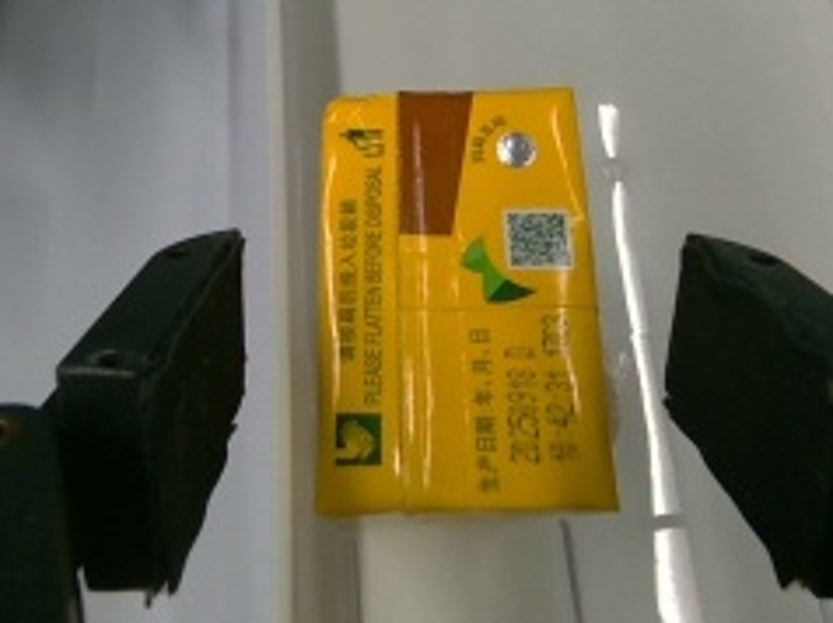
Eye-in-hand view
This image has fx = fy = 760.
the yellow juice carton at pixel 463,309 major axis length (cm) = 6.3
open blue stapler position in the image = open blue stapler not found
